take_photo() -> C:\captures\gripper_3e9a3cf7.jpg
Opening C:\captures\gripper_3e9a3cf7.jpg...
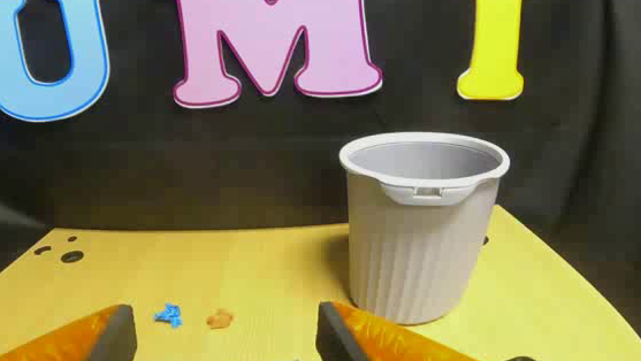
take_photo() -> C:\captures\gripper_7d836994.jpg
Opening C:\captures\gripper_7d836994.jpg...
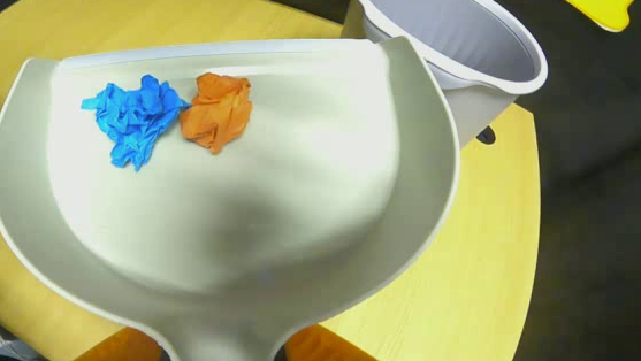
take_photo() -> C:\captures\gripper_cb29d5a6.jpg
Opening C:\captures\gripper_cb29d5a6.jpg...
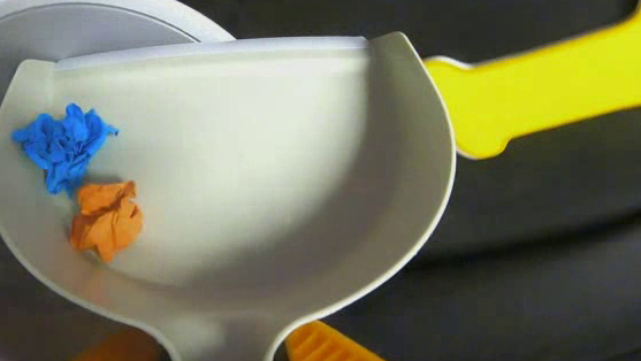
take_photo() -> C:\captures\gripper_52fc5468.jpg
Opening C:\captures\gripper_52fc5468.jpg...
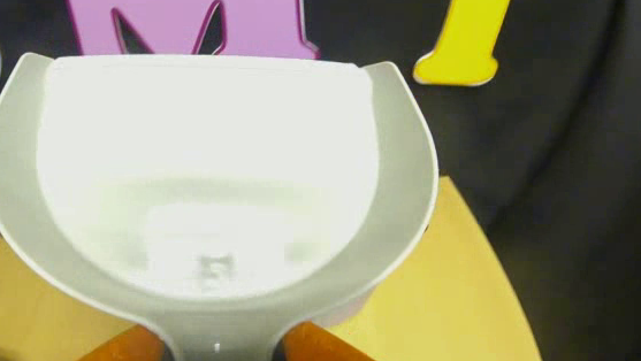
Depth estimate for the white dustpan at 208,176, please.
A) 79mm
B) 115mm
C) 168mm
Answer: C
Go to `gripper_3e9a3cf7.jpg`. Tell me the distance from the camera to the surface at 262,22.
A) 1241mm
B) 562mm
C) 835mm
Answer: B
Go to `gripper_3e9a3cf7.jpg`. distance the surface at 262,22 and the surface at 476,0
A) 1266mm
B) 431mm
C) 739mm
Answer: B
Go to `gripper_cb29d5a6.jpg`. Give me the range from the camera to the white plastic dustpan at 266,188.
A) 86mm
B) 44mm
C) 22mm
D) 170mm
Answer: D
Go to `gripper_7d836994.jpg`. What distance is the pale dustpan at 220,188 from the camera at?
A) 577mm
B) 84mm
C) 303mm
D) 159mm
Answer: D
